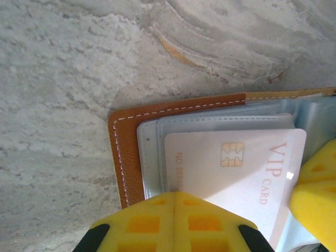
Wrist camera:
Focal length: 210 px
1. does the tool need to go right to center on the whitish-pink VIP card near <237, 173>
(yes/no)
Yes
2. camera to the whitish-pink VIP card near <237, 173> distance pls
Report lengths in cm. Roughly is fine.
Roughly 8 cm
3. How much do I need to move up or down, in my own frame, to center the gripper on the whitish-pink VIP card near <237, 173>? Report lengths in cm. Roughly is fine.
2 cm up
